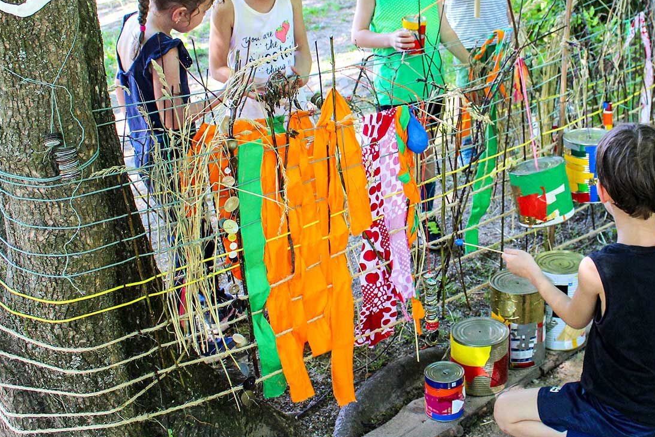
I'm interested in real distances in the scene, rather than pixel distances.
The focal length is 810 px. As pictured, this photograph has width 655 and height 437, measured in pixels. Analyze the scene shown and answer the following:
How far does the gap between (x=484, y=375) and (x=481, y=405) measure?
11 centimetres

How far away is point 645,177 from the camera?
2.32m

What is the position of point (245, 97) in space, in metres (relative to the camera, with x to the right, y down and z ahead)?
(-0.25, -0.38, 2.54)

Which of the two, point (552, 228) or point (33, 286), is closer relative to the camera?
point (33, 286)

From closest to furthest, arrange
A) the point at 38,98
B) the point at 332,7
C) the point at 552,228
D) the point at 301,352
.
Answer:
1. the point at 38,98
2. the point at 301,352
3. the point at 552,228
4. the point at 332,7

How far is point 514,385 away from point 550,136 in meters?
1.12

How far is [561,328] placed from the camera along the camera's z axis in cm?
328

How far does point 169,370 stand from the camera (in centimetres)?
262

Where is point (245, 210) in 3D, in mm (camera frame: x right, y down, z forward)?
(-250, -29, 2560)

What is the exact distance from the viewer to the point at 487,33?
3986 millimetres

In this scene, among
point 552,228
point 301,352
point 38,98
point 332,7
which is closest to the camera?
point 38,98

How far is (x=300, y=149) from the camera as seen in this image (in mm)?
2614

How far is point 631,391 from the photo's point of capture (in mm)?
2539

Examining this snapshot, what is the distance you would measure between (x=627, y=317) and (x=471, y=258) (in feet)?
5.35

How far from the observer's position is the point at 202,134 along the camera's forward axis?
2554mm

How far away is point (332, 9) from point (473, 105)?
5.73m

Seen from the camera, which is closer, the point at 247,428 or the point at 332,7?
the point at 247,428

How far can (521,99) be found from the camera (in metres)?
3.41

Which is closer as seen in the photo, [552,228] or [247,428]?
[247,428]

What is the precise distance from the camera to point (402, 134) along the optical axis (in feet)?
9.35

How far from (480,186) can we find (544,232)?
47cm

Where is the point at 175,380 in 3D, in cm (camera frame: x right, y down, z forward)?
(-48, 51, 270)

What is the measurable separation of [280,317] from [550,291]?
0.88m
